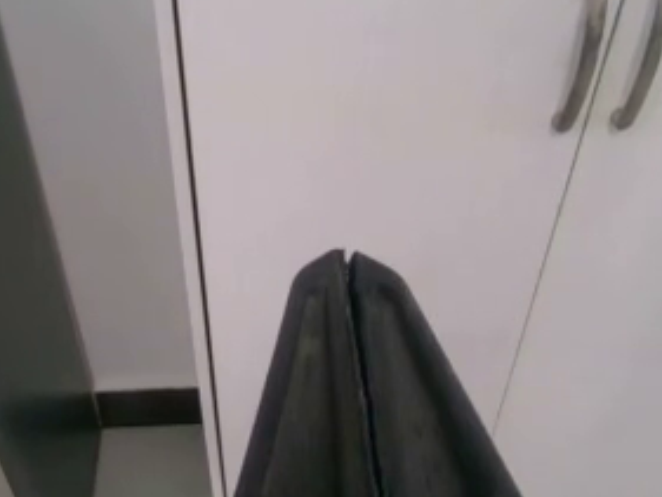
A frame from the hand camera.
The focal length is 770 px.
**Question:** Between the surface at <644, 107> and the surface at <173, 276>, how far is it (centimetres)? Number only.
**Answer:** 56.4

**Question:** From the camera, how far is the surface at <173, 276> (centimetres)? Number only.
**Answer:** 89.3

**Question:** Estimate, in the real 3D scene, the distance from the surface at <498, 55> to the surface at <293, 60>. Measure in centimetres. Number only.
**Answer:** 11.5

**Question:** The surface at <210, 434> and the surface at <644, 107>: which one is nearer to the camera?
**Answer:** surface at <644, 107>

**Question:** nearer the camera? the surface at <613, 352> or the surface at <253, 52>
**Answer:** surface at <253, 52>

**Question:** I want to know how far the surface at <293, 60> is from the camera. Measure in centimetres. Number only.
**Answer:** 43.2

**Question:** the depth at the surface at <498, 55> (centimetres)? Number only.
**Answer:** 44.9

